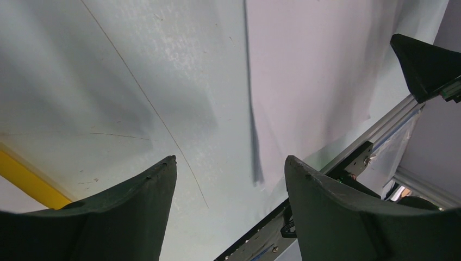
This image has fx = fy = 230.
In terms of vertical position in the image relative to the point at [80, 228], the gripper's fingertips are further up.
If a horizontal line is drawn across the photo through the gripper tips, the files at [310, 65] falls above it.
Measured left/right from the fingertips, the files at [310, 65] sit 73 millimeters to the right.
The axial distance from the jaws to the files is 102 millimeters.
